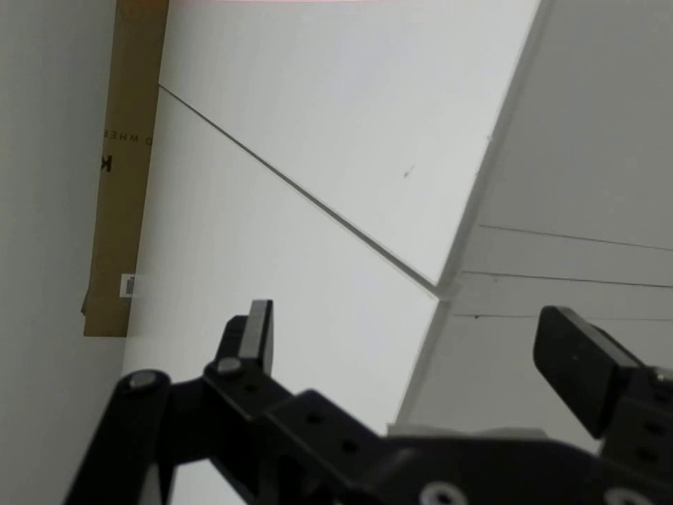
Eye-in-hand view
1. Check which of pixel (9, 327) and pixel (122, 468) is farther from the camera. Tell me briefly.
I think pixel (9, 327).
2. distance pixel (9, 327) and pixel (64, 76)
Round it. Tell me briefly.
Estimated: 26 inches.
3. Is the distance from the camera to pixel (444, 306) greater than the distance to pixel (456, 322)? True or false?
false
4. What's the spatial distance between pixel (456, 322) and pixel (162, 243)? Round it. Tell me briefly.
Looks like 21 inches.
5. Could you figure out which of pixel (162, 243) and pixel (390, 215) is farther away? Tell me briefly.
That's pixel (162, 243).
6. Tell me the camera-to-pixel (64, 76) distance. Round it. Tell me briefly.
41 inches.
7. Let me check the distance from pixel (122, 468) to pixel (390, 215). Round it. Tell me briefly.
roughly 5 inches
